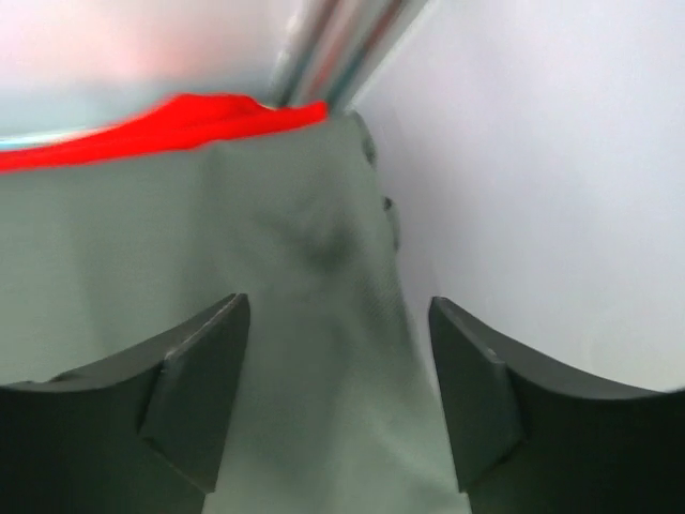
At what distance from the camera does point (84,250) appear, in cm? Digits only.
16.6
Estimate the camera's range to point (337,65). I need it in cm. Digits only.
19.5
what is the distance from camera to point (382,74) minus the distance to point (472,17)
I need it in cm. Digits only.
4.8
